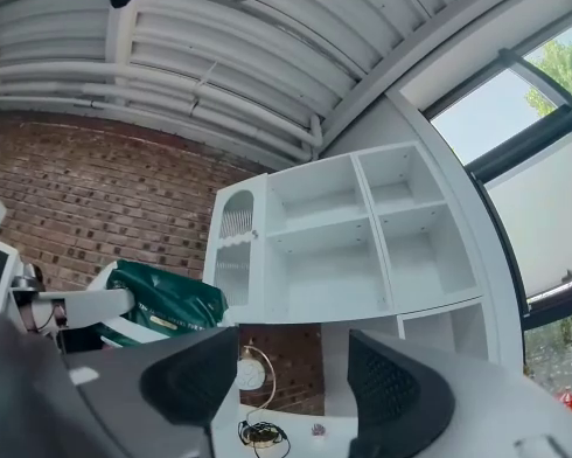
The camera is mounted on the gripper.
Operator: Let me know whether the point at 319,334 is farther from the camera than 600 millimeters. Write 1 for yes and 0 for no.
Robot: 1
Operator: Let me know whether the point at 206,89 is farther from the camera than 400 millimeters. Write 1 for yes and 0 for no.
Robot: 1
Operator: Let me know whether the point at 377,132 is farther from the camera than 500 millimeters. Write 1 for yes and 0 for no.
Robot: 1
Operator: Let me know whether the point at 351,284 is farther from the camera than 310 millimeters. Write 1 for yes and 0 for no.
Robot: 1
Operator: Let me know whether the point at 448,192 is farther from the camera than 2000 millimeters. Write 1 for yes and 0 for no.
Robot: 0
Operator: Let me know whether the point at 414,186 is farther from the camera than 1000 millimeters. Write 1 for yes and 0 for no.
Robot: 0
